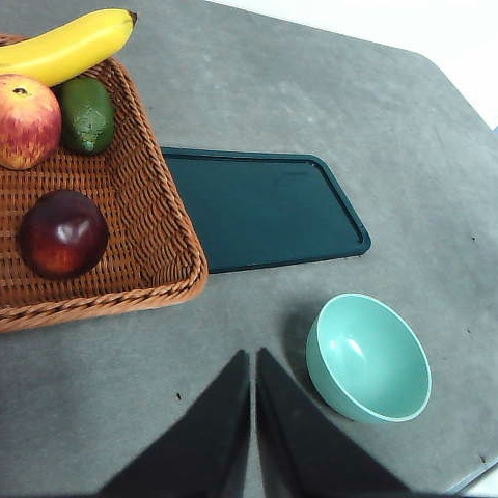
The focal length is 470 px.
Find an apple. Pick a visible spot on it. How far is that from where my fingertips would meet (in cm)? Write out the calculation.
Where the fingertips would meet: pixel (257, 362), depth ≈ 12.3 cm
Apple: pixel (16, 113), depth ≈ 36.8 cm
Forward = object depth - fingertip depth = 36.8 - 12.3 = 24.5 cm
Right of the fingertips ≈ -18.6 cm
Down from the fingertips ≈ -13.6 cm
Total distance = sqrt(forward^2 + right^2 + down^2) = sqrt(24.5^2 + (-18.6)^2 + (-13.6)^2) = 33.6 cm
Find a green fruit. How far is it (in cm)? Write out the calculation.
Position in the image: (87, 111)
Opposite edges: (87, 77), (87, 154)
Span in the image = 154 - 77 = 77 px
True span ≈ 7.3 cm
Depth = focal length * true span / span in the image = 470 * 7.3 / 77 = 44.6 cm
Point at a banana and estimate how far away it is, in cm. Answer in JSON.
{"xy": [51, 57], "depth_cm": 41.6}
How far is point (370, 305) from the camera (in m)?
0.46
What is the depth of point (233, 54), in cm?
72.9
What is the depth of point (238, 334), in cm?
43.1
